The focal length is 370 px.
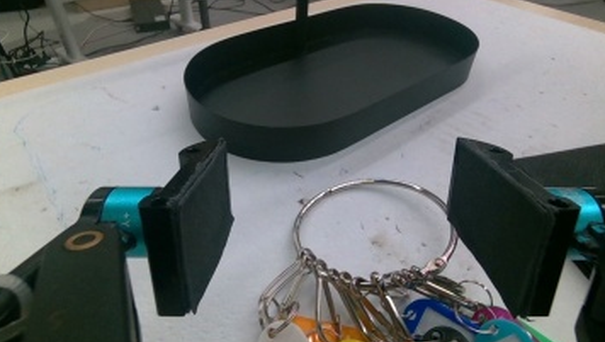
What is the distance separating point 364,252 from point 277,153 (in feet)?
0.29

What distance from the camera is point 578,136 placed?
286 mm

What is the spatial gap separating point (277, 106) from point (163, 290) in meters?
0.24

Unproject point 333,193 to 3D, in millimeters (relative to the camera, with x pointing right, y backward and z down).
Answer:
(20, -236, 14)

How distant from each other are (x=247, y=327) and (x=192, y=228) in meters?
0.11

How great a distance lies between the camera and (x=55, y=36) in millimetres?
1735

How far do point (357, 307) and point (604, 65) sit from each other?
40.9cm

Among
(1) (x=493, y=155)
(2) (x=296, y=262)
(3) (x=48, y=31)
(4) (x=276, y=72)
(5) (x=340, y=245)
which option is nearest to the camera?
(1) (x=493, y=155)

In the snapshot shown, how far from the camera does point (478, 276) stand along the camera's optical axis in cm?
19.3

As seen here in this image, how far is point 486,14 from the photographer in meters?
0.49

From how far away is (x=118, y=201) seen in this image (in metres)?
0.08

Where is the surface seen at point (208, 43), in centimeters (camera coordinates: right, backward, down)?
(-10.5, -40.9, -14.3)

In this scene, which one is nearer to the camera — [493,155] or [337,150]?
[493,155]

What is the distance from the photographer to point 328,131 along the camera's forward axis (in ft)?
0.81

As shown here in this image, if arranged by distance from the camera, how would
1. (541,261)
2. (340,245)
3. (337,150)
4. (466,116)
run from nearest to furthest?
1. (541,261)
2. (340,245)
3. (337,150)
4. (466,116)

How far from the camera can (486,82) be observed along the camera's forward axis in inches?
13.77

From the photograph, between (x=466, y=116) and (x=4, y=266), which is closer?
(x=4, y=266)

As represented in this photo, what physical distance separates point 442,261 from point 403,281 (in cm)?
2.2

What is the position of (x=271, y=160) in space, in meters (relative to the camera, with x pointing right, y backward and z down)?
(-0.021, -0.254, -0.007)

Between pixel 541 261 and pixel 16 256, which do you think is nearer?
pixel 541 261

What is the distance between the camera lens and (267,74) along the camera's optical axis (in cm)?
35.0

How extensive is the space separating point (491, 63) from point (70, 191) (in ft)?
1.29

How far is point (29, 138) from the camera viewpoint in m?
0.27
